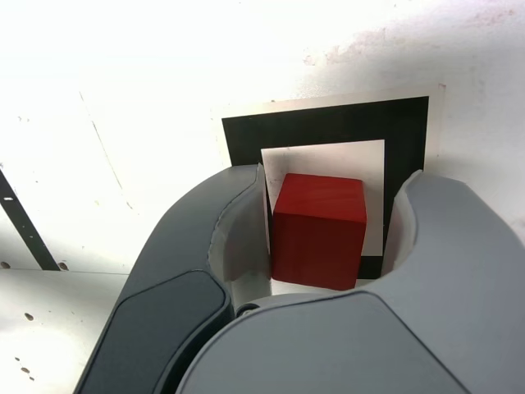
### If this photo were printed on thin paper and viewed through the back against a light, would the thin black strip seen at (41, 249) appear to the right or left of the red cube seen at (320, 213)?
right

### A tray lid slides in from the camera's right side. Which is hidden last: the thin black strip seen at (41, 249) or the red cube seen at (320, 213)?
the thin black strip

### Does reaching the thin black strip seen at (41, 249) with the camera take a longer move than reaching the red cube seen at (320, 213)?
yes

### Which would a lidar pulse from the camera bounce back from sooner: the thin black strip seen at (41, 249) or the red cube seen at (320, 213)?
the red cube

